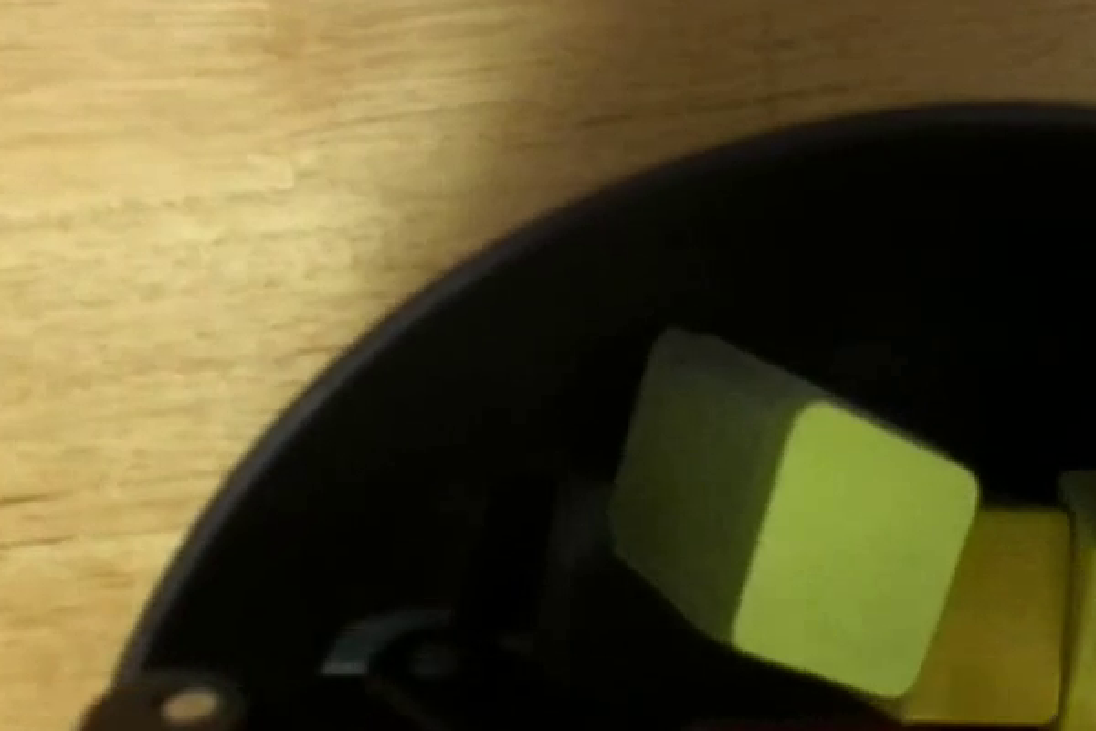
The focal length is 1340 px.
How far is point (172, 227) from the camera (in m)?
0.18
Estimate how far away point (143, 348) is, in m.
0.18
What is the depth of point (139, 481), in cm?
18.3
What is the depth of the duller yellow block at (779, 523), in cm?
13.8
